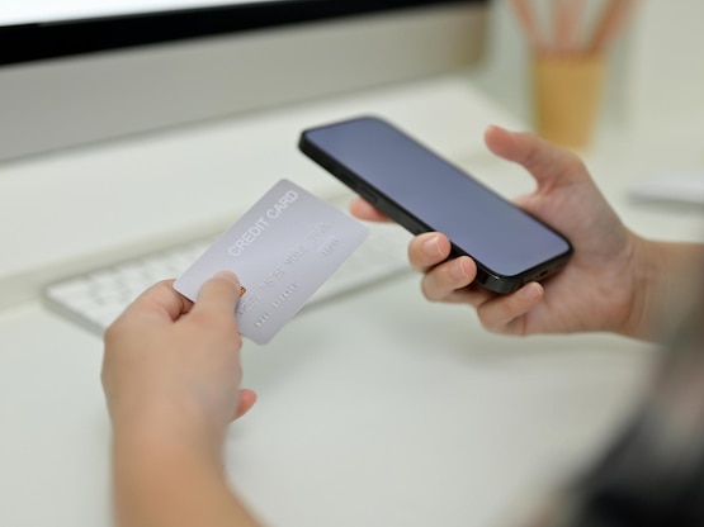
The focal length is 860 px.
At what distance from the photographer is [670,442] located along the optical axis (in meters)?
0.22

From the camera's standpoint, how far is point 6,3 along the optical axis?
1.83 ft

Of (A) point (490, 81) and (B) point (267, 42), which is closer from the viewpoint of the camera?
(B) point (267, 42)

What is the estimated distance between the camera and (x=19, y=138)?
2.02 feet

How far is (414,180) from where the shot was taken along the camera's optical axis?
1.70 feet

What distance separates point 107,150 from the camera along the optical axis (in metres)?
0.66

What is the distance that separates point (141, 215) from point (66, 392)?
18cm

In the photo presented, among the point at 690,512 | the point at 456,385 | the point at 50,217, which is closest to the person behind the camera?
the point at 690,512

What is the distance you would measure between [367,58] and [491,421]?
0.47 meters

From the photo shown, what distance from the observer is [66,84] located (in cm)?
62

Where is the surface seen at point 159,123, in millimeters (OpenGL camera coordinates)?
(-157, 114, -700)

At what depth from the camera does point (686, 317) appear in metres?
0.23

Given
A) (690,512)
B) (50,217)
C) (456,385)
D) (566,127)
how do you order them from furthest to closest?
(566,127) > (50,217) > (456,385) > (690,512)

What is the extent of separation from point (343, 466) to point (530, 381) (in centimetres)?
14

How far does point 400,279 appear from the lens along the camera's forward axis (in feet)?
2.01

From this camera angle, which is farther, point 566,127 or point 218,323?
point 566,127

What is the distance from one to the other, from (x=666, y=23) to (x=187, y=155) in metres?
0.60

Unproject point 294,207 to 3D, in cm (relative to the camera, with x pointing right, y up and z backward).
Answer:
(-3, 3, -45)

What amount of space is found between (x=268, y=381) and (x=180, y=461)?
0.51ft

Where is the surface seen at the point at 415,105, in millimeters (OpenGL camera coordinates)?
(63, 156, -851)

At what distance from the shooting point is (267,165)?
0.69m

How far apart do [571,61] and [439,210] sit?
1.51 feet

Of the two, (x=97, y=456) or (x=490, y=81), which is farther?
(x=490, y=81)
